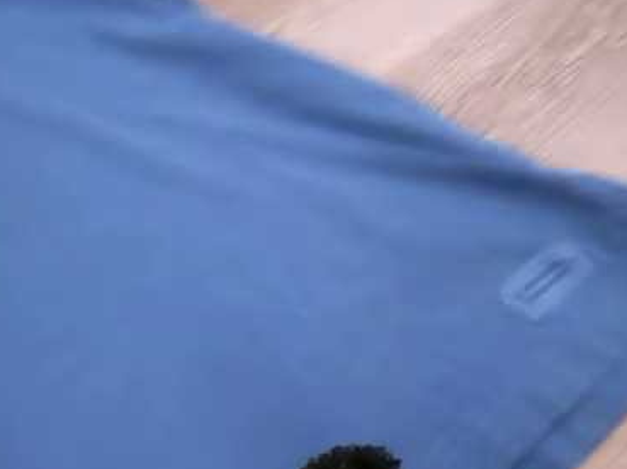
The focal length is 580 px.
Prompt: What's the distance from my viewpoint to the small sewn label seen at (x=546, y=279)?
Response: 21.9 centimetres

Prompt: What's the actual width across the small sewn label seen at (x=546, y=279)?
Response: 1.9 centimetres

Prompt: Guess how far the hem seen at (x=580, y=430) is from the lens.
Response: 19.9 centimetres

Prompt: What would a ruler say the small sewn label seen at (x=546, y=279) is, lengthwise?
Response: 3.6 centimetres

